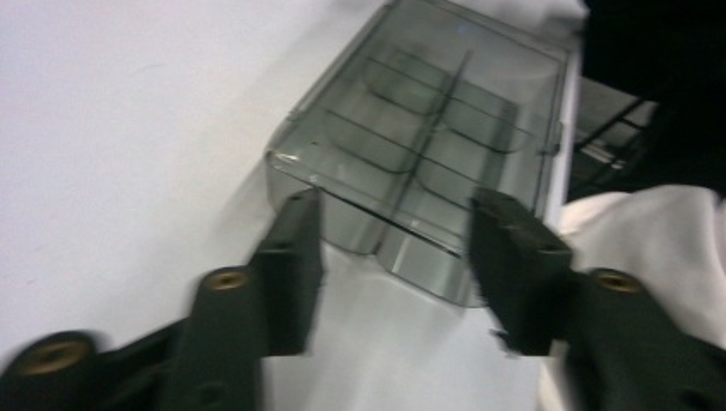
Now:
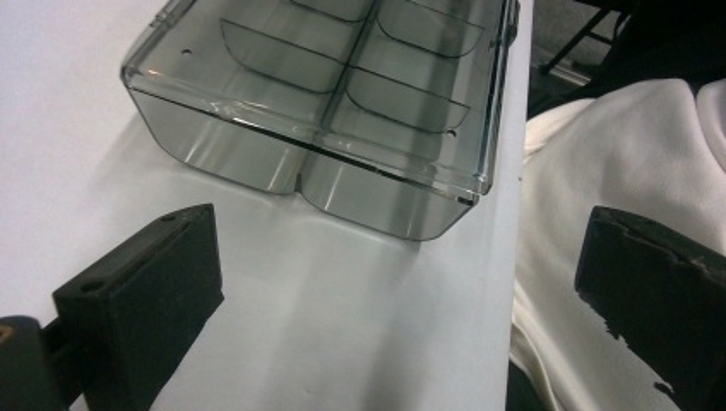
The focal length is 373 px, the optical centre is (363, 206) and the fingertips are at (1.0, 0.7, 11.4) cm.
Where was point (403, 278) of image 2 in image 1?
[450, 336]
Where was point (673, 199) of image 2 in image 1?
[684, 303]
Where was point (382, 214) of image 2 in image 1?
[438, 281]
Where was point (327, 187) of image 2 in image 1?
[395, 253]
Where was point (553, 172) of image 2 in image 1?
[582, 259]
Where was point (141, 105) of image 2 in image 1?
[270, 177]
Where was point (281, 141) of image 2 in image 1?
[361, 211]
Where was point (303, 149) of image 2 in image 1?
[378, 220]
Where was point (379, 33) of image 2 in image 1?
[443, 126]
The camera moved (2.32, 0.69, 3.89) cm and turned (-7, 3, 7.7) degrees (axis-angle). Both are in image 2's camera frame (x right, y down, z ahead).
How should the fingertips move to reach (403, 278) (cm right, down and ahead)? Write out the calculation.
Same point in image 1: (450, 336)
Lens distortion: small
Corrected for the turn = (450, 336) rotated by (7, -3, -7.7) degrees = (440, 275)
Parallax in x = 440 - 403 = 37 px
Pixels from centre = 440 - 363 = 77 px
Depth = (focal length · move right - pixels from centre · move ahead) / parallax = (373 · 2.32 - 77 · 3.89) / 37 = (865.36 - 299.53) / 37 = 565.83 / 37 = 15.3 cm
Right of the camera = (x - centre x) · depth / focal length = (403 - 363) · 15.3 / 373 = 1.6 cm
Down from the camera = (y - centre y) · depth / focal length = (278 - 206) · 15.3 / 373 = 3.0 cm
From the fingertips = (right, down, depth) - fingertips = (1.6, 3.0, 15.3) - (1.0, 0.7, 11.4) = (0.6, 2.3, 3.9) cm
Would the fingertips close on that exact spot? no
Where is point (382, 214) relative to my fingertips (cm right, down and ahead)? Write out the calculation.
Same point in image 1: (438, 281)
Lens distortion: small
Corrected for the turn = (438, 281) rotated by (7, -3, -7.7) degrees = (423, 225)
Parallax in x = 423 - 382 = 41 px
Pixels from centre = 423 - 363 = 60 px
Depth = (focal length · move right - pixels from centre · move ahead) / parallax = (373 · 2.32 - 60 · 3.89) / 41 = (865.36 - 233.4) / 41 = 631.96 / 41 = 15.4 cm
Right of the camera = (x - centre x) · depth / focal length = (382 - 363) · 15.4 / 373 = 0.8 cm
Down from the camera = (y - centre y) · depth / focal length = (214 - 206) · 15.4 / 373 = 0.3 cm
From the fingertips = (right, down, depth) - fingertips = (0.8, 0.3, 15.4) - (1.0, 0.7, 11.4) = (-0.2, -0.4, 4.0) cm
Would the fingertips close on that exact spot? no
